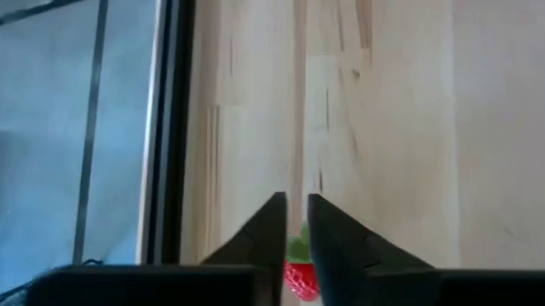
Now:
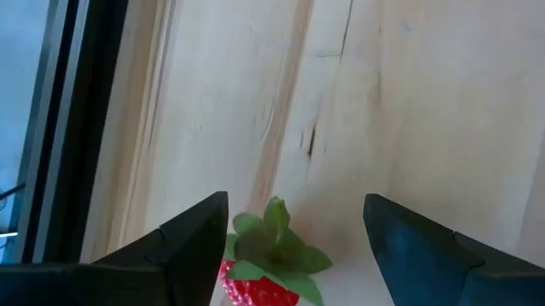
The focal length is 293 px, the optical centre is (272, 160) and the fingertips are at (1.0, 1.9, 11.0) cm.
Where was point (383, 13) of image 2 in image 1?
[347, 99]
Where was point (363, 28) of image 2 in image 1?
[337, 109]
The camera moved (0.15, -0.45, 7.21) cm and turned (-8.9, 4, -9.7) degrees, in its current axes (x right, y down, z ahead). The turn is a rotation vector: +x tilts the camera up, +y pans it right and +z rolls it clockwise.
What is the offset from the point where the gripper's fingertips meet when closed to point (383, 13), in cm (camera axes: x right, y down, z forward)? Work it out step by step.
Match in image 1: (347, 99)
Lens distortion: small
Corrected for the turn = (347, 99) rotated by (8.9, -4, 9.7) degrees = (342, 64)
Shift in y = 64 − 13 = 51 px
Pixels from centre = 64 − 160 = -96 px
Depth = (focal length × move down − pixels from centre × move ahead) / shift = (293 × (-0.45) − (-96) × 7.21) / 51 = (-131.85 − (-692.16)) / 51 = 560.31 / 51 = 11.0 cm
Right of the camera = (x − centre x) × depth / focal length = (383 − 272) × 11.0 / 293 = 4.2 cm
Down from the camera = (y − centre y) × depth / focal length = (13 − 160) × 11.0 / 293 = -5.5 cm
Offset = (right, down, depth) − fingertips = (4.2, -5.5, 11.0) − (1.0, 1.9, 11.0) = (3.2, -7.4, 0.0) cm
Between the fingers? no
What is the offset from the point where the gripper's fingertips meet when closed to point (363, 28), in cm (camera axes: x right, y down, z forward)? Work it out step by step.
Match in image 1: (337, 109)
Lens distortion: small
Corrected for the turn = (337, 109) rotated by (8.9, -4, 9.7) degrees = (330, 72)
Shift in y = 72 − 28 = 44 px
Pixels from centre = 72 − 160 = -88 px
Depth = (focal length × move down − pixels from centre × move ahead) / shift = (293 × (-0.45) − (-88) × 7.21) / 44 = (-131.85 − (-634.48)) / 44 = 502.63 / 44 = 11.4 cm
Right of the camera = (x − centre x) × depth / focal length = (363 − 272) × 11.4 / 293 = 3.5 cm
Down from the camera = (y − centre y) × depth / focal length = (28 − 160) × 11.4 / 293 = -5.1 cm
Offset = (right, down, depth) − fingertips = (3.5, -5.1, 11.4) − (1.0, 1.9, 11.0) = (2.5, -7.0, 0.4) cm
Between the fingers? no
